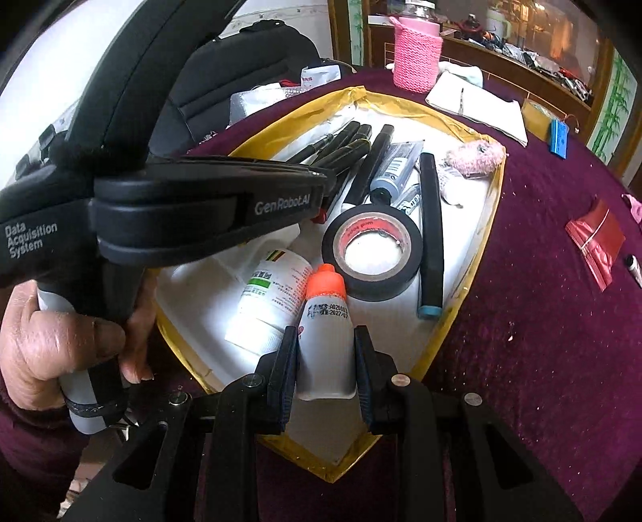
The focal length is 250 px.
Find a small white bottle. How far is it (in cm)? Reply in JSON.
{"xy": [326, 334], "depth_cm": 10.6}
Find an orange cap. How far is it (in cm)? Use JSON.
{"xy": [324, 281], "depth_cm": 13.0}
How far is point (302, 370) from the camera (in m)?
0.099
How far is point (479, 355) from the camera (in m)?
0.127
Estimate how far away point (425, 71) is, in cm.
27.9
